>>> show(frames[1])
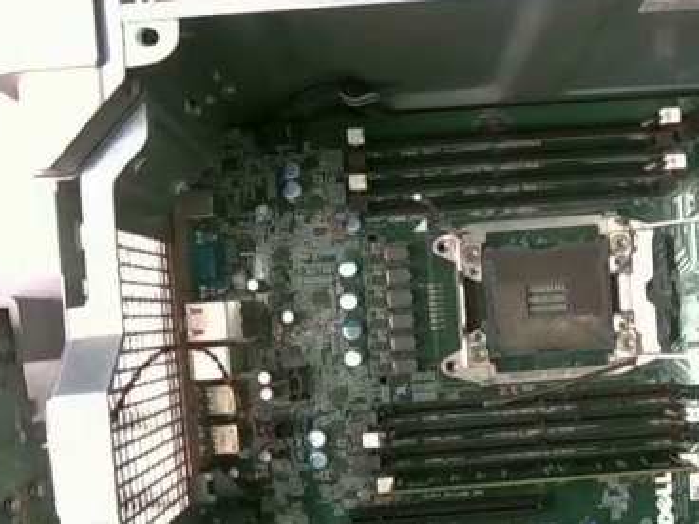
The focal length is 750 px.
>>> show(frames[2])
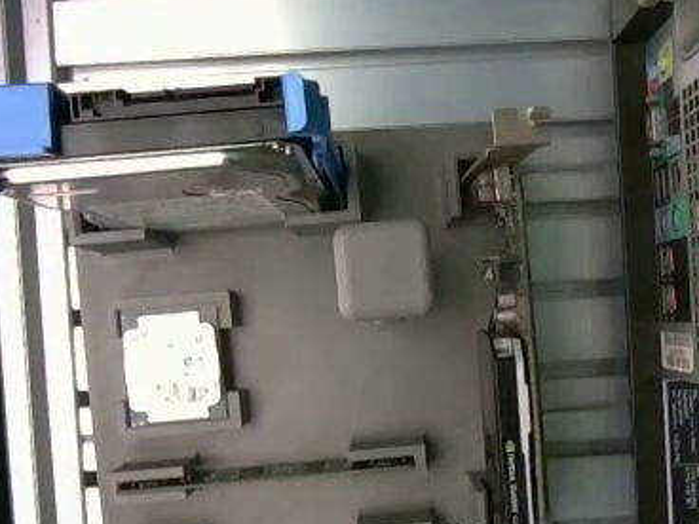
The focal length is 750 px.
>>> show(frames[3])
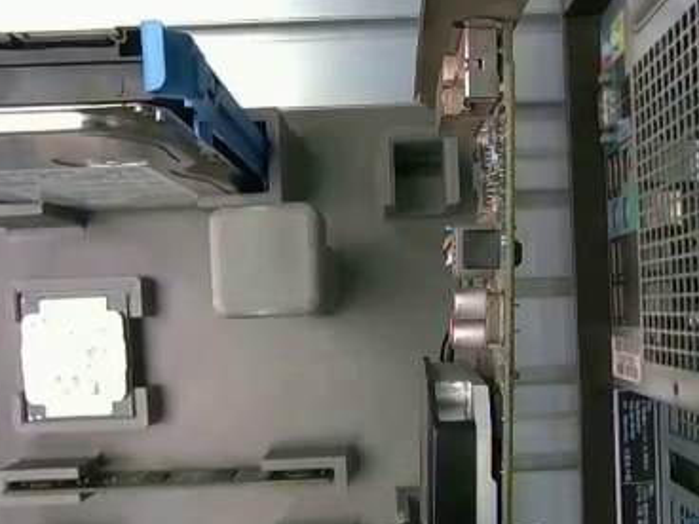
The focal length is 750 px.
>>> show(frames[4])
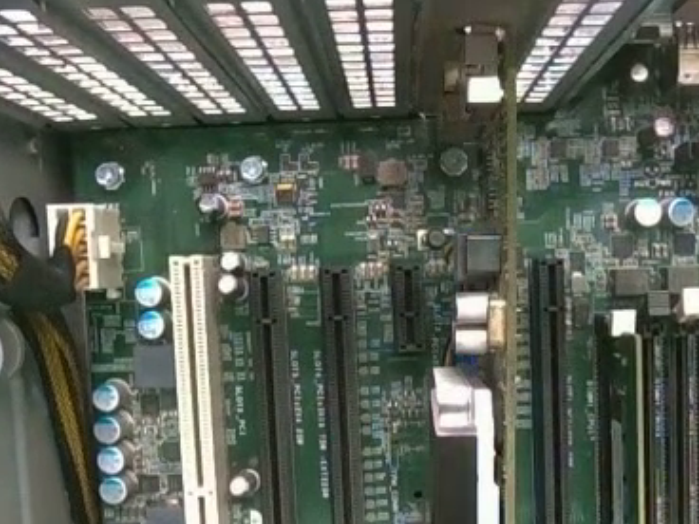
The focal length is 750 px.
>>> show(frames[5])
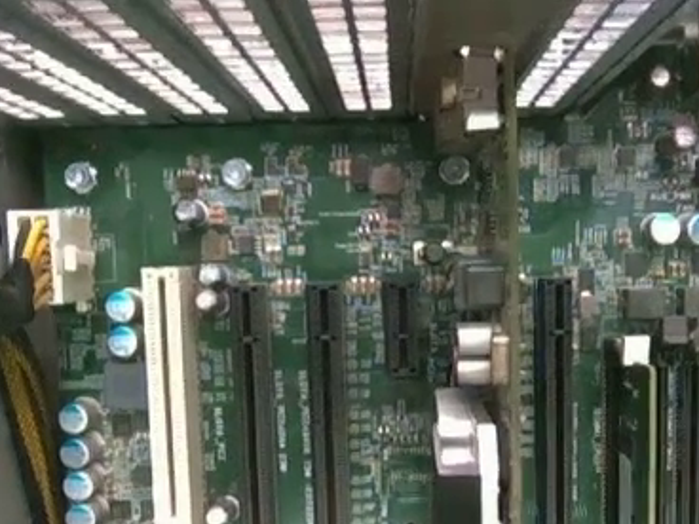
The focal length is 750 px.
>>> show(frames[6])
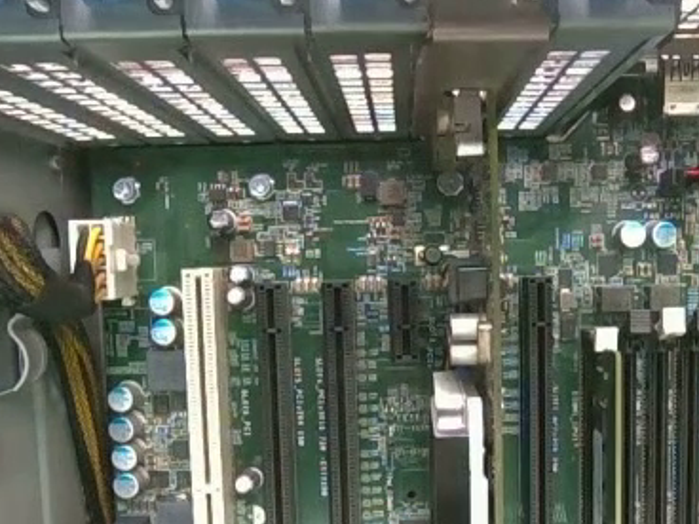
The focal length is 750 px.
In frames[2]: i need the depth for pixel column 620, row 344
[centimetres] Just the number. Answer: 36
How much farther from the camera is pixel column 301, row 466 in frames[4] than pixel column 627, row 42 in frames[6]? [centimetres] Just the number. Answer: 9
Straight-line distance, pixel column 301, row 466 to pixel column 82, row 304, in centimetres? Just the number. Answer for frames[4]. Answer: 8
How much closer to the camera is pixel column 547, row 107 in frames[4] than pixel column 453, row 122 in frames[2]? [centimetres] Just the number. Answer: 15
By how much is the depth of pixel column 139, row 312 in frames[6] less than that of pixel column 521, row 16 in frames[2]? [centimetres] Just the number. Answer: 13
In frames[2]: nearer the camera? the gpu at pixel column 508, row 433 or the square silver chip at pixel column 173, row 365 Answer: gpu
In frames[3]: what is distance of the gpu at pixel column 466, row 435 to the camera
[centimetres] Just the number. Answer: 14
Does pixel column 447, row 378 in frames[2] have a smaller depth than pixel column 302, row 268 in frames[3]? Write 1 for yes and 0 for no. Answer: 0
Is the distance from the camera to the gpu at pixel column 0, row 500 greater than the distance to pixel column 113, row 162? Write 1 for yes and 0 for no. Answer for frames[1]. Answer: 1
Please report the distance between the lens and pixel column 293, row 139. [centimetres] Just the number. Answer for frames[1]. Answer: 36
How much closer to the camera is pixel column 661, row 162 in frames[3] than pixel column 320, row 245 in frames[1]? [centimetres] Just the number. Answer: 10
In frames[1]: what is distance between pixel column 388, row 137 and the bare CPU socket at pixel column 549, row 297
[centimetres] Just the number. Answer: 11
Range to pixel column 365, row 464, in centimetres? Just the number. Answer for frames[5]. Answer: 21
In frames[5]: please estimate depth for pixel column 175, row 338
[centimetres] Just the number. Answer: 20
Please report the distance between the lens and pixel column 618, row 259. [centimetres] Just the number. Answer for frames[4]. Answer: 22
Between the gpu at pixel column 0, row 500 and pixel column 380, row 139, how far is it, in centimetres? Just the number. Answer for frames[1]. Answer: 22
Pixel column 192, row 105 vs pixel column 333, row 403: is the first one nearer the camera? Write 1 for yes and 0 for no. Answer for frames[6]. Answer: 1
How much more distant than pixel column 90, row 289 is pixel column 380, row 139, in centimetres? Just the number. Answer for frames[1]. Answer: 13
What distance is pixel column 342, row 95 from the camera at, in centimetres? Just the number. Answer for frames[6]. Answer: 18
